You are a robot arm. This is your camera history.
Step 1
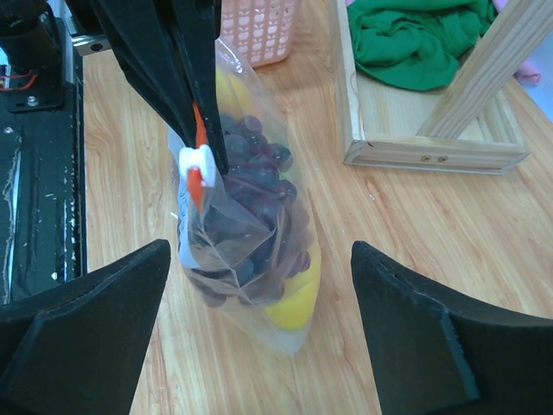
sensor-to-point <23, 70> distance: 478 mm
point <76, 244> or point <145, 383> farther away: point <76, 244>
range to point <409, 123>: 505 mm
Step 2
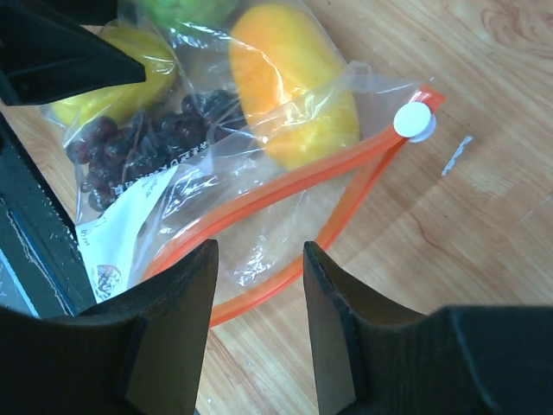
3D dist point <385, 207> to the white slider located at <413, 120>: 80 mm
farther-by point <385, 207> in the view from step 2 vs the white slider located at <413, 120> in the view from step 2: 69 mm
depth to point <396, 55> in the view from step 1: 536 mm
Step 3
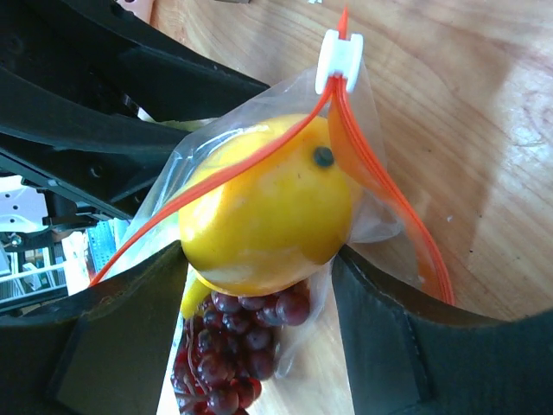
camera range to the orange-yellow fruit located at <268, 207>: 110 mm
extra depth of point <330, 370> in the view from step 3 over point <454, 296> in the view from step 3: 70 mm
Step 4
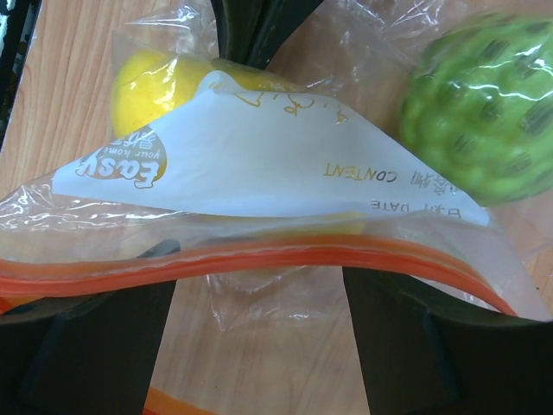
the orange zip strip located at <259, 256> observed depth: 96 mm
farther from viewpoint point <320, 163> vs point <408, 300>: point <320, 163>
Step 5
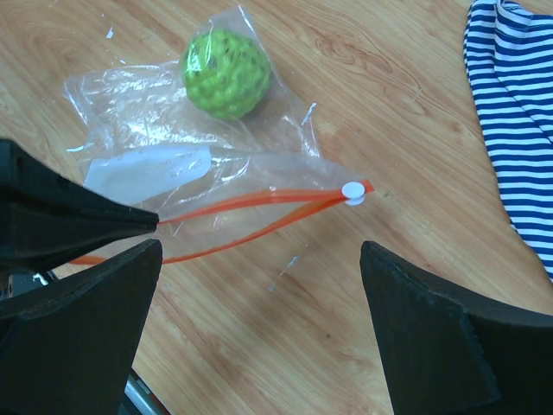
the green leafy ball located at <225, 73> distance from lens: 271 mm
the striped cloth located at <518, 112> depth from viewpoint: 284 mm
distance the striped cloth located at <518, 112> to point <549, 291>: 151 mm
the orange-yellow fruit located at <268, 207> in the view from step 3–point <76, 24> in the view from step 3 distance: 114 mm
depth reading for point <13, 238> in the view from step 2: 410 mm
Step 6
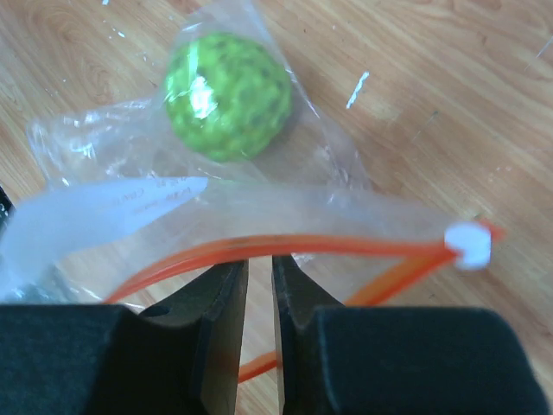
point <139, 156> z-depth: 286 mm
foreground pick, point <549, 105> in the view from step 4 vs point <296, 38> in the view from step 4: point <549, 105> in the view from step 4
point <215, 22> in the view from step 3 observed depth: 232 mm
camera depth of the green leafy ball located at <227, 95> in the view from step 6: 185 mm
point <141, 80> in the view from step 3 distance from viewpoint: 164 mm
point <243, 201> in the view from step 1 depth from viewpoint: 178 mm
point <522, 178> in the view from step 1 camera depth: 480 mm
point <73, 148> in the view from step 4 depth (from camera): 170 mm
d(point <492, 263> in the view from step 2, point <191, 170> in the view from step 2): 185 mm
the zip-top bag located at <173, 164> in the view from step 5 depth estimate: 242 mm
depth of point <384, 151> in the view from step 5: 312 mm
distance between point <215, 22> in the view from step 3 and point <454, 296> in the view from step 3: 222 mm
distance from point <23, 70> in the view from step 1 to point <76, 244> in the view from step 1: 290 mm
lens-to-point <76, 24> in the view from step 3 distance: 138 mm
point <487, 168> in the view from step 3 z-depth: 98 mm
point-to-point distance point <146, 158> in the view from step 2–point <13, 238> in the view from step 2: 309 mm
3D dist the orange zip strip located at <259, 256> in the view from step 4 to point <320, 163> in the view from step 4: 34 mm
